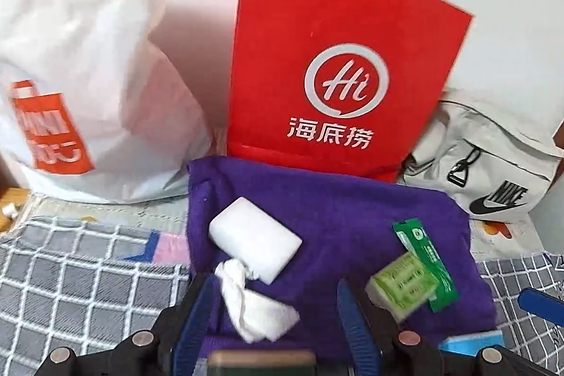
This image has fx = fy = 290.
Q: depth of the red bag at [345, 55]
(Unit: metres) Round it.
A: Roughly 0.24 m.
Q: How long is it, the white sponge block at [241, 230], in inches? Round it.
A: It's about 3 in long.
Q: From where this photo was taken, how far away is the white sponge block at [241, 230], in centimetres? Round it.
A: The white sponge block at [241, 230] sits about 28 cm away.
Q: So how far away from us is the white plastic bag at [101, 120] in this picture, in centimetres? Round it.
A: About 19 cm.
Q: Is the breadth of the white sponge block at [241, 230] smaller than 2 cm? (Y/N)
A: N
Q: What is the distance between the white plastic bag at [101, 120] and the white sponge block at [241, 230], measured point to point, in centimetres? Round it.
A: Around 16 cm, point to point.
